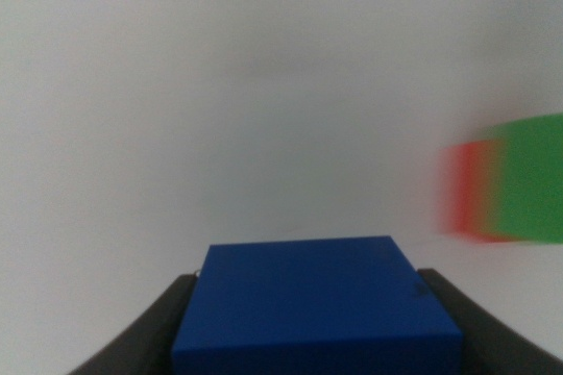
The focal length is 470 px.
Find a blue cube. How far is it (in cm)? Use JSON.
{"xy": [313, 306], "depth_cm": 10.1}
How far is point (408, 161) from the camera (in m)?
0.270
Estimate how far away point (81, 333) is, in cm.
25.8
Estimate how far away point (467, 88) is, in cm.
27.0
